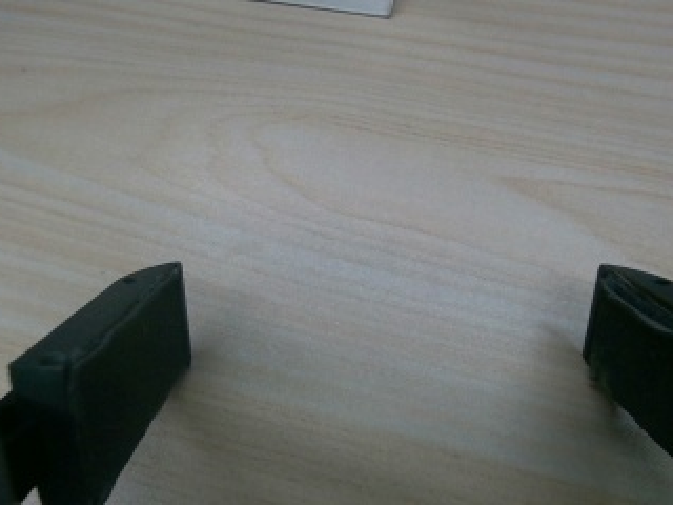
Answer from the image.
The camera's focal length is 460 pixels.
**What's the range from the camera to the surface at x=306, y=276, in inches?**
4.3

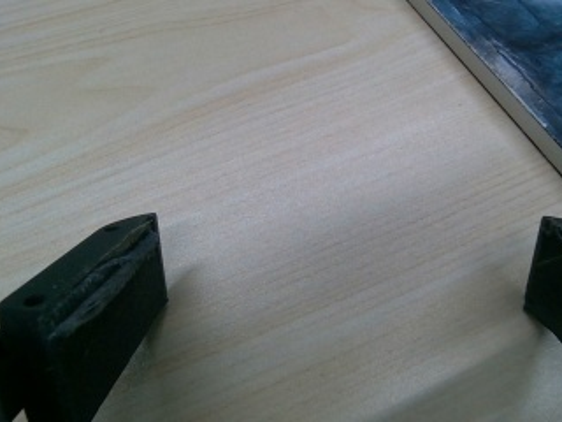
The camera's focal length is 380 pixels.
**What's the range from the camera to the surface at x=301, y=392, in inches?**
3.5

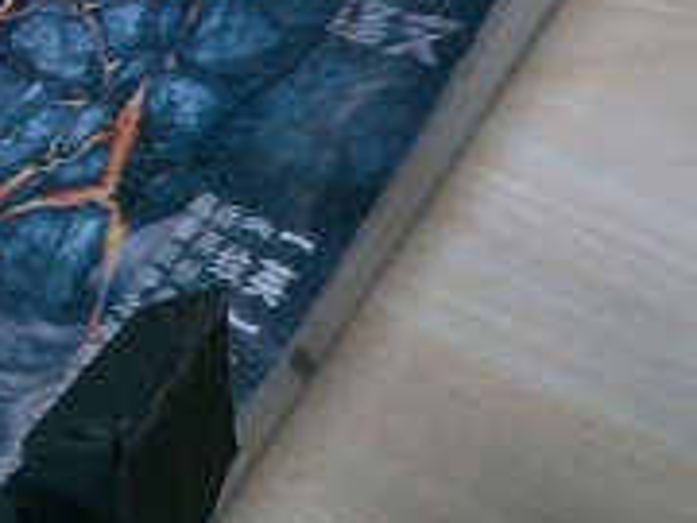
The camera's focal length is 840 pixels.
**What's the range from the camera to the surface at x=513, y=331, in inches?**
5.9

